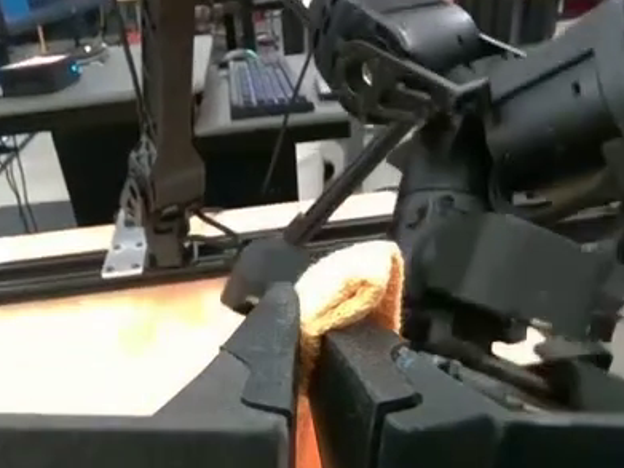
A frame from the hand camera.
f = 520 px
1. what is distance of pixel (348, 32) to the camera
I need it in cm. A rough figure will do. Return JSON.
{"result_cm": 27}
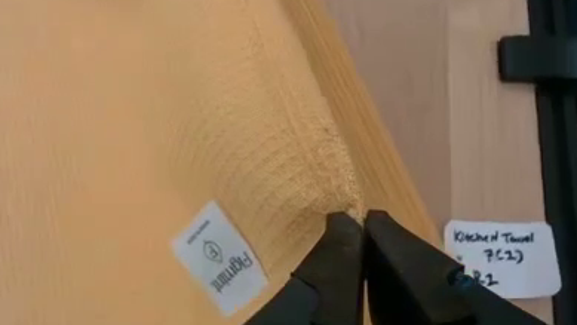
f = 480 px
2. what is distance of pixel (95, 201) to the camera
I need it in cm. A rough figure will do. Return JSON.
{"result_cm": 23}
